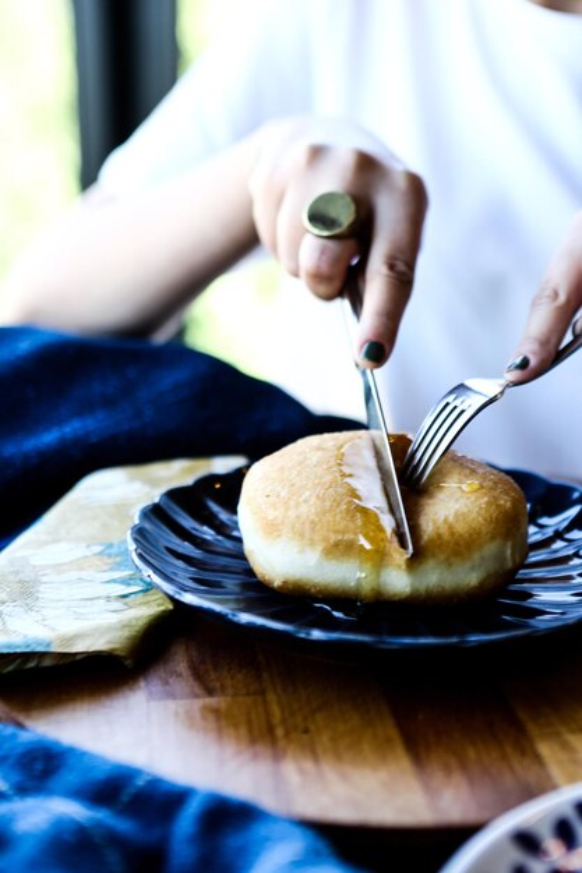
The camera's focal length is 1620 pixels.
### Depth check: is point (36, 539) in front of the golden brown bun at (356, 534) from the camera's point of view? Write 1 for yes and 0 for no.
0

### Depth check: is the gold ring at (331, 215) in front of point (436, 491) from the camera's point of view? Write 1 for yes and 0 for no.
0

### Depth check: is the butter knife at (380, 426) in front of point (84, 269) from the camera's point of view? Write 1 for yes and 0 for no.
1

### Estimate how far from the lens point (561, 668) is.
Approximately 54.7cm.

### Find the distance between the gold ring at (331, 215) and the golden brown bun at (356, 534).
roughly 18.1cm

